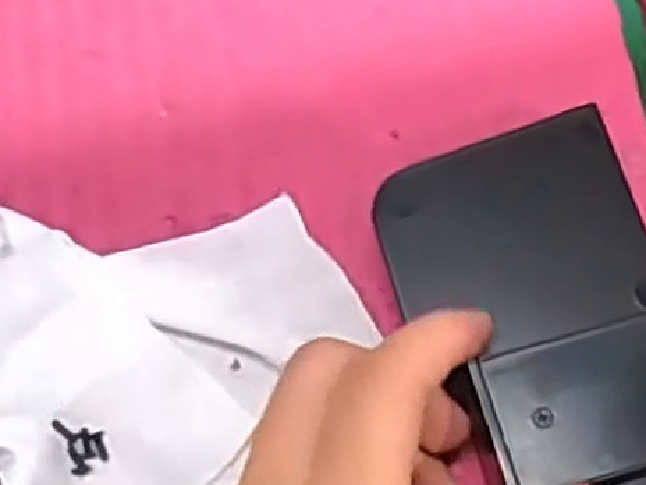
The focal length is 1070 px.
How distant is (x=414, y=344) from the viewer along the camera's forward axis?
0.798 ft

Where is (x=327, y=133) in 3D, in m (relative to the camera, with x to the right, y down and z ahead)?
(0.002, -0.033, 0.325)

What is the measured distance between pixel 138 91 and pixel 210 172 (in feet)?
0.117

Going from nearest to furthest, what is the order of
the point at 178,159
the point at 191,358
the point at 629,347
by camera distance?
the point at 629,347 → the point at 191,358 → the point at 178,159

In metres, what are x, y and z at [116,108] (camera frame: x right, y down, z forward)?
(-0.061, -0.040, 0.334)

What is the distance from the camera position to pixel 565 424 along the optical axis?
10.14 inches

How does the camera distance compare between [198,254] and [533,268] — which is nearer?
[533,268]

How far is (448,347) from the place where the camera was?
0.817ft

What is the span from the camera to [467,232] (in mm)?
287

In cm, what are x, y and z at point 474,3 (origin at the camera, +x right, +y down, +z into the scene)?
(4.8, -7.5, 33.7)

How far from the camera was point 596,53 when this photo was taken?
12.82 inches

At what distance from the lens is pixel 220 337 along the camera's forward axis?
11.77 inches

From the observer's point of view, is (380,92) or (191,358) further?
(380,92)

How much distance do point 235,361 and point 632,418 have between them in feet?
0.358

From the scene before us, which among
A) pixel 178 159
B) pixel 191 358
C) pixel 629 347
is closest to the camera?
pixel 629 347

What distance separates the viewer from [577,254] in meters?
0.283

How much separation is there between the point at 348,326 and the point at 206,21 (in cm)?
11.2

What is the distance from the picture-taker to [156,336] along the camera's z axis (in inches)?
11.72

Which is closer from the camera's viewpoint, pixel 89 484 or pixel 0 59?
pixel 89 484

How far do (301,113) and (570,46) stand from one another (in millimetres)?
85

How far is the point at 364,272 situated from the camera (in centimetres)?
30.5

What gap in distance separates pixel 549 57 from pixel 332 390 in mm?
143

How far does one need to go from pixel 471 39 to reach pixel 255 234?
9.1cm
